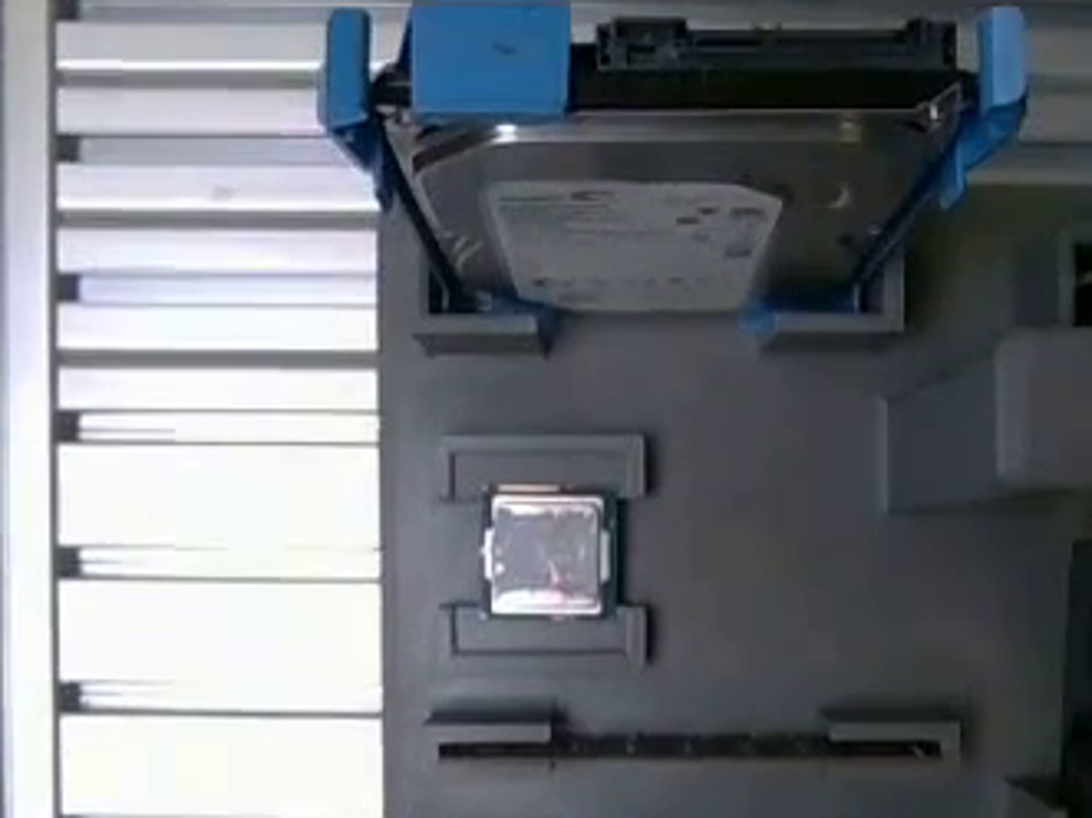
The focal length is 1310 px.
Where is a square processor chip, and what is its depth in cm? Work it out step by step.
Location: (549, 539)
Edge pixels: (483, 554), (611, 554)
Size in pixels = 611 - 483 = 128 px
Real size: about 3.5 cm
Distance = focal length * real size / size in pixels = 1310 * 3.5 / 128 = 35.8 cm
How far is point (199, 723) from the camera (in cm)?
37.9
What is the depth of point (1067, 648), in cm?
34.3
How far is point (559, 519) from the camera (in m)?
0.36
